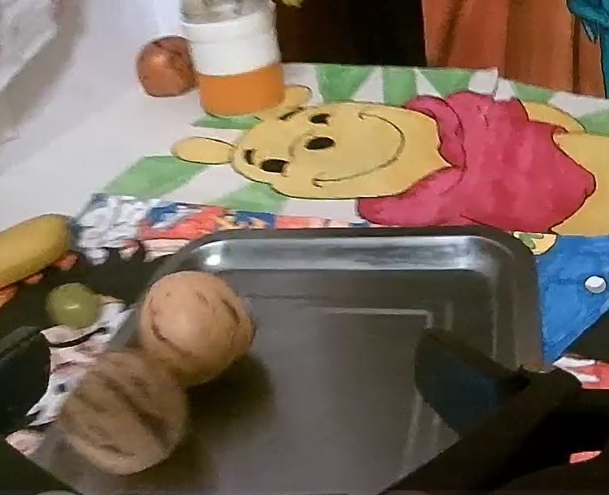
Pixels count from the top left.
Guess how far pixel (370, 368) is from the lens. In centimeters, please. 26.7
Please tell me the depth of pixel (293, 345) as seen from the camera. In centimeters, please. 28.6
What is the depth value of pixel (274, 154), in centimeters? 46.3
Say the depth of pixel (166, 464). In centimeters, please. 23.7
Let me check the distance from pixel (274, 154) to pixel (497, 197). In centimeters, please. 17.7
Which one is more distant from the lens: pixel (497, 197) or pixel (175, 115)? pixel (175, 115)
